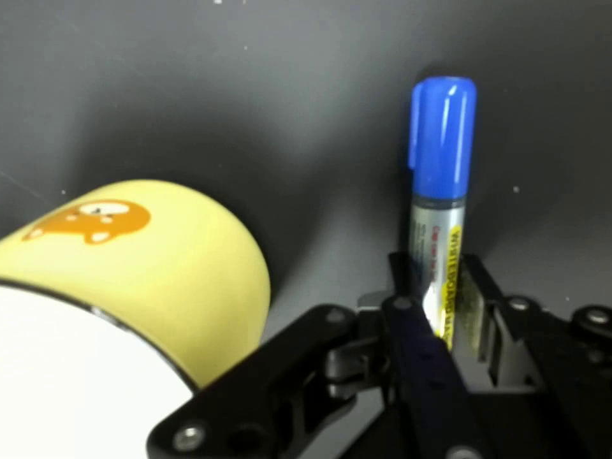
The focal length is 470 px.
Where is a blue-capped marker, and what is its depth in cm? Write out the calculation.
Location: (444, 94)
Opposite edges: (411, 209), (463, 213)
Span in pixels = √((463 - 411)² + (213 - 209)²) = 52 px
Actual span ≈ 1.7 cm
Distance from the camera = focal length · actual span / span in pixels = 470 · 1.7 / 52 = 15.4 cm
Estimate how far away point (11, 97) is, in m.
0.169
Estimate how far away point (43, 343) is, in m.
0.104
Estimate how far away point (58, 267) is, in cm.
11.1
